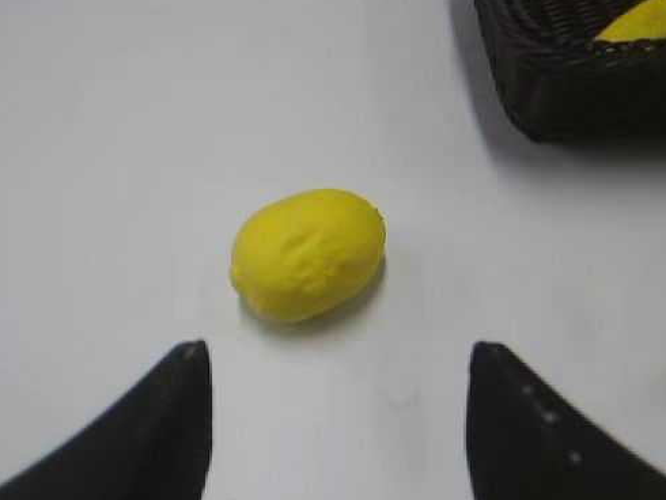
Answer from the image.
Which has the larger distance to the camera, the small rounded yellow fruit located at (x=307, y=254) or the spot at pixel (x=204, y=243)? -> The spot at pixel (x=204, y=243).
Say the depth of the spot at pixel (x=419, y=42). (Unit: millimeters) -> 468 mm.
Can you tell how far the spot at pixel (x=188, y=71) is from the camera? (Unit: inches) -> 17.9 in.
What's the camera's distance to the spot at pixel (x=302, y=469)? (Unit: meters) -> 0.329 m.
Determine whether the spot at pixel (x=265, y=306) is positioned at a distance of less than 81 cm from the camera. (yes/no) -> Yes.
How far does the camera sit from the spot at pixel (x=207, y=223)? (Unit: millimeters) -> 395 mm.
